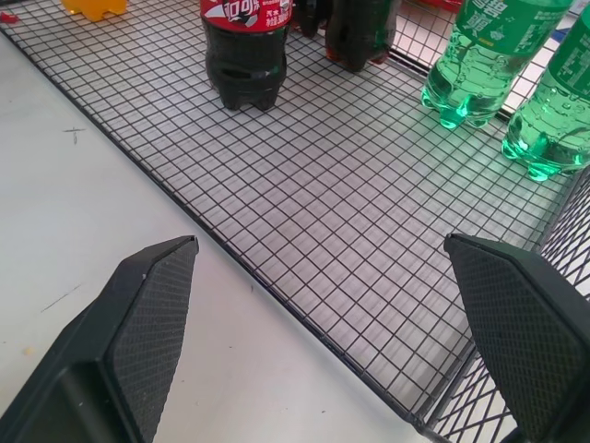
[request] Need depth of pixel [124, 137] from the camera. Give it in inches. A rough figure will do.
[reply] It's roughly 10 inches from the lens.
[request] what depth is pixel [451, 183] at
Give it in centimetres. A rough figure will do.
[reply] 27 centimetres or so.
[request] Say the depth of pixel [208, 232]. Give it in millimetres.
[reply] Pixel [208, 232] sits about 224 millimetres away.
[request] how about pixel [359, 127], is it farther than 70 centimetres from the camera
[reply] no
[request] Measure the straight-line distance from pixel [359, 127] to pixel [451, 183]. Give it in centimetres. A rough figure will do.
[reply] That's roughly 8 centimetres.
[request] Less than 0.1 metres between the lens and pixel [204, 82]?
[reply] no
